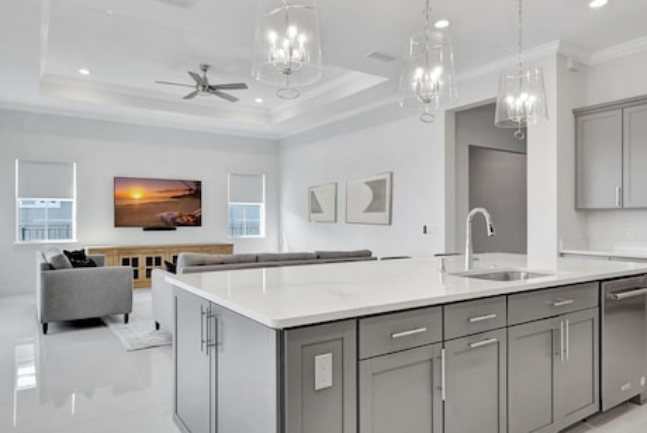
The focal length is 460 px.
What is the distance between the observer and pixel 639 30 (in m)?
4.44

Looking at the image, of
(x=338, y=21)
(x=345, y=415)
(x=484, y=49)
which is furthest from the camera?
(x=484, y=49)

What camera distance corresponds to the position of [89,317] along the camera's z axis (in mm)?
4908

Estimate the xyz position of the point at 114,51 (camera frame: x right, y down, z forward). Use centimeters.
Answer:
(-249, -197, 529)

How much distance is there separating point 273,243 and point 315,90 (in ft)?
11.8

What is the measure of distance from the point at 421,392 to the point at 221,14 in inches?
137

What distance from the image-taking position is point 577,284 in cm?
258

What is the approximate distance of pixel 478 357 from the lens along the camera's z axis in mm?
2083

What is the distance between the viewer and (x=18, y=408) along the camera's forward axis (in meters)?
2.85

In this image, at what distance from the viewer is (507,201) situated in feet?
24.3

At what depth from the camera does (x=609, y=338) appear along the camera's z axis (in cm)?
277

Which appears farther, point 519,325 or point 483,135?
point 483,135

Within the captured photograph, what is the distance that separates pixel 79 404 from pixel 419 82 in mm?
3137

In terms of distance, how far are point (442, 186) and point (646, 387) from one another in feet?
10.9

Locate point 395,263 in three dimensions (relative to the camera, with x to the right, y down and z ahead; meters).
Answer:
(0.49, 0.32, 3.14)

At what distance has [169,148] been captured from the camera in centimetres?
827

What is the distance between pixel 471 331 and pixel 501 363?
28 centimetres

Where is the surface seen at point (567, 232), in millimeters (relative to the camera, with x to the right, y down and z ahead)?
(2543, 164, 4883)

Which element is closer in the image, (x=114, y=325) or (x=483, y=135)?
(x=114, y=325)

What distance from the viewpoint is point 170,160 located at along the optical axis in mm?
8290

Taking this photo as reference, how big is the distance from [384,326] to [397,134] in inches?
208

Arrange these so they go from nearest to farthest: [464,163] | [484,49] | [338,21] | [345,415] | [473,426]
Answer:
1. [345,415]
2. [473,426]
3. [338,21]
4. [484,49]
5. [464,163]

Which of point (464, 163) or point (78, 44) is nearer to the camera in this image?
point (78, 44)
